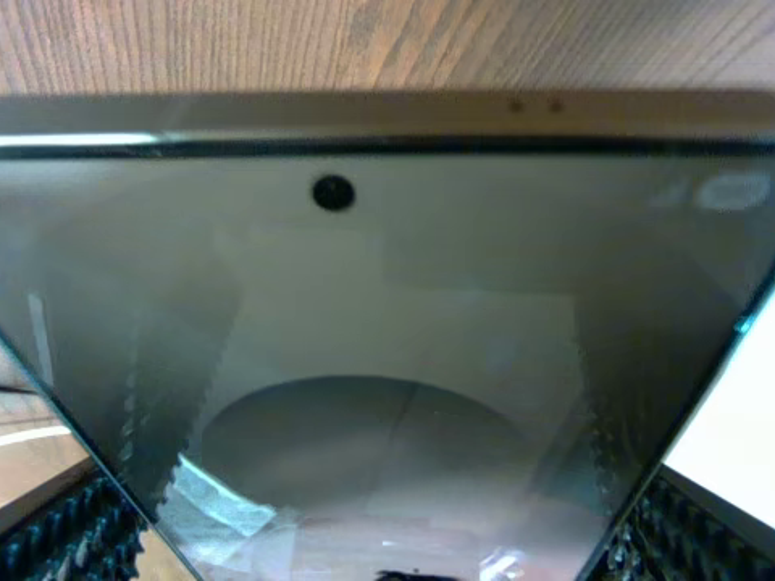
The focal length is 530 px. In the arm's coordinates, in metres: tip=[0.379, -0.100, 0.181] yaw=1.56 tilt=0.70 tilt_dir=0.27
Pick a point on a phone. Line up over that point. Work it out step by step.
Phone: at (370, 312)
Going straight down, the gripper lands at: (382, 477)
Error right in the picture: about 0.001 m
Error up in the picture: about 0.047 m
Picture right, in the arm's axes = (cos(yaw), sin(yaw)) = (cos(1.56), sin(1.56)) = (0.011, 1.000)
Picture up, in the arm's axes = (-sin(yaw), cos(yaw)) = (-1.000, 0.011)
Move = error right * picture right + error up * picture up = 0.001 * (0.011, 1.000) + 0.047 * (-1.000, 0.011) = (-0.047, 0.002) m
Goal = tip + move = (0.379, -0.100) + (-0.047, 0.002) = (0.332, -0.098) m
Length of the move = sqrt((-0.047)^2 + 0.002^2) = 0.047 m
Lined up to begin with (within 0.02 m)? 0.047 >= 0.02, so no
